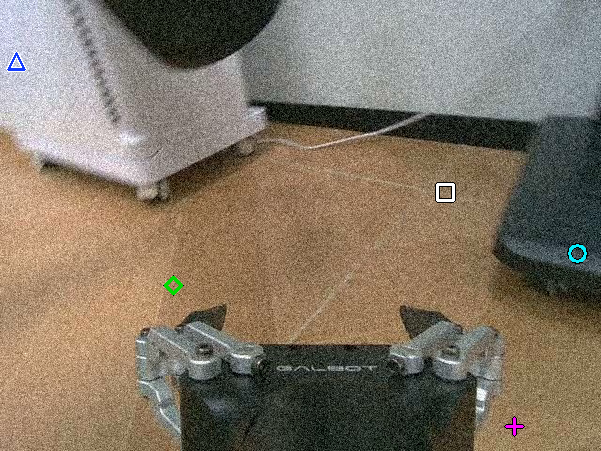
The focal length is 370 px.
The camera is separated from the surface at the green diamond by forty-nine centimetres.
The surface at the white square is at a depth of sixty-two centimetres.
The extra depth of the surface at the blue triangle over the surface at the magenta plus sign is forty-one centimetres.
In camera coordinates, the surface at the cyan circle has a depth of thirty-three centimetres.
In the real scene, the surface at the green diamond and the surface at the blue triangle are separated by fifty-eight centimetres, point to point.
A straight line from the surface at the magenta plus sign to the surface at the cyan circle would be sixteen centimetres long.
